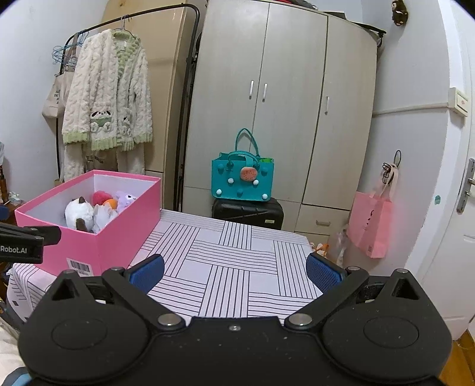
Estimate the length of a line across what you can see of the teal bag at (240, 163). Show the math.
Actual size ≈ 28.6 cm
Endpoints: (211, 161), (273, 166)
Size in the image = √((273 − 211)² + (166 − 161)²) = 62 px
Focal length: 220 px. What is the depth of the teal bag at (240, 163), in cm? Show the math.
Depth = focal length × actual size / size in the image = 220 × 28.6 / 62 = 101.5 cm
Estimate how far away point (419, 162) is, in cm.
62.5
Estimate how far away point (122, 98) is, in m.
0.921
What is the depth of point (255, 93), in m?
1.031
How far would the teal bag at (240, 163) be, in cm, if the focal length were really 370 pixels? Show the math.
Depth = focal length × actual size / size in the image = 370 × 28.6 / 62 = 170.7 cm
